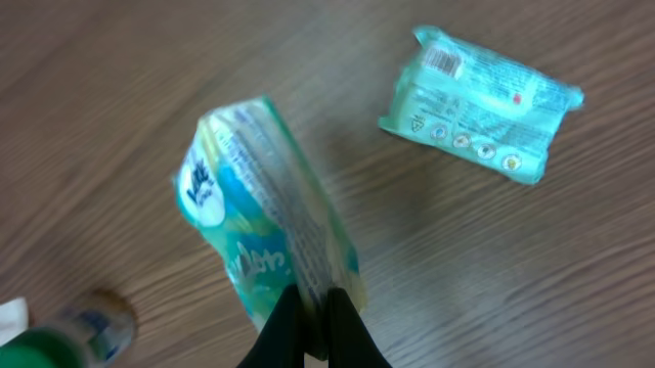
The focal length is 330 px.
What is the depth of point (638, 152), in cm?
24.8
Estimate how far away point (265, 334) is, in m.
0.064
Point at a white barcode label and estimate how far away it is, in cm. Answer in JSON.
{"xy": [440, 60], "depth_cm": 23.6}
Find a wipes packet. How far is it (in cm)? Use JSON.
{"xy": [478, 106], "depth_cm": 23.7}
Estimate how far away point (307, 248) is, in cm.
9.0
